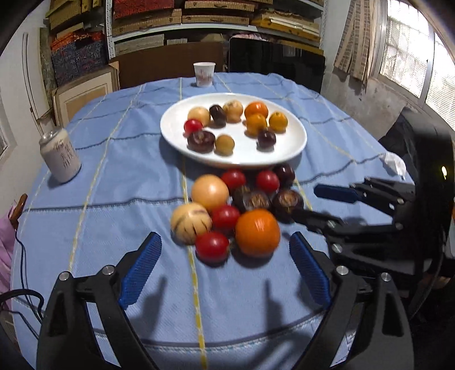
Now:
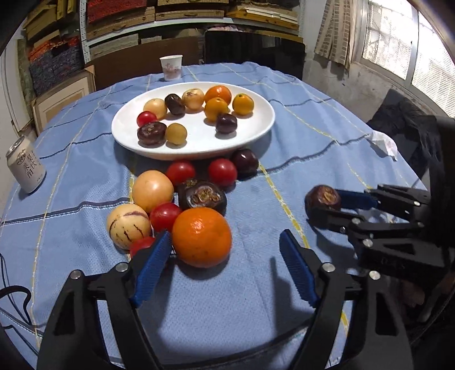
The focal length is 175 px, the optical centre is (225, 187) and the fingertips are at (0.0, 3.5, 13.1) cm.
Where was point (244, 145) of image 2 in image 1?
[285, 161]
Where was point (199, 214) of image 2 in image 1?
[259, 215]
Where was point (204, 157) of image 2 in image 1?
[252, 168]
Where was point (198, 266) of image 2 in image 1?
[255, 256]
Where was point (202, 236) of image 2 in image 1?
[264, 232]
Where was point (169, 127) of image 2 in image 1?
[219, 138]
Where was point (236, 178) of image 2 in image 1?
[278, 188]
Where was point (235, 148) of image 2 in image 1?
[277, 163]
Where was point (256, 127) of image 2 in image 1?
[291, 145]
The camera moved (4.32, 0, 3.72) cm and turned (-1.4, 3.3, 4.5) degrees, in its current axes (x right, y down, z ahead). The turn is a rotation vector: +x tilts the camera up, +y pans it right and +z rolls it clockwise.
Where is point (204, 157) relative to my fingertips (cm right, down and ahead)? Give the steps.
Same point in image 1: (252, 168)
Lens distortion: small
Corrected for the turn = (252, 168) rotated by (1.4, -3.3, -4.5) degrees = (240, 162)
Parallax in x = 240 - 204 = 36 px
Pixels from centre = 240 - 225 = 15 px
Depth = (focal length * move right - pixels from centre * move ahead) / parallax = (175 * 4.32 - 15 * 3.72) / 36 = (756 - 55.8) / 36 = 700.2 / 36 = 19.5 cm
Right of the camera = (x - centre x) * depth / focal length = (204 - 225) * 19.5 / 175 = -2.3 cm
Down from the camera = (y - centre y) * depth / focal length = (157 - 187) * 19.5 / 175 = -3.3 cm
From the fingertips = (right, down, depth) - fingertips = (-2.3, -3.3, 19.5) - (0.0, 3.5, 13.1) = (-2.3, -6.8, 6.4) cm
Between the fingers? no
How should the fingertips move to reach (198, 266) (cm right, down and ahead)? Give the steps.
Same point in image 1: (255, 256)
Lens distortion: too large to triangulate
Estimated depth ≈ 11.2 cm
Right of the camera ≈ -1.9 cm
Down from the camera ≈ 5.4 cm
From the fingertips = (right, down, depth) - fingertips = (-1.9, 5.4, 11.2) - (0.0, 3.5, 13.1) = (-1.9, 1.9, -1.9) cm
Between the fingers? maybe
